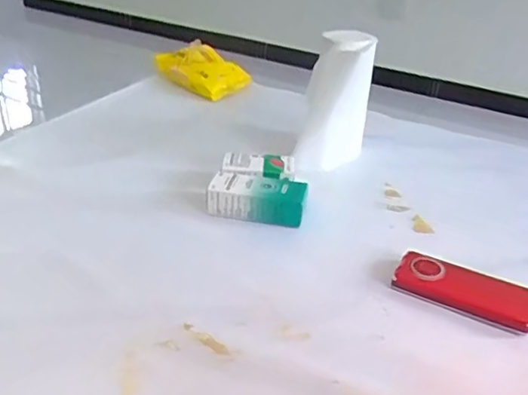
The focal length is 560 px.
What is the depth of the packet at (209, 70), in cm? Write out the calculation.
Edges: (161, 52), (234, 93)
Real size ≈ 12.8 cm
Apparent size = √((234 - 161)² + (93 - 52)²) = 84 px
Depth = focal length · real size / apparent size = 560 · 12.8 / 84 = 85.3 cm
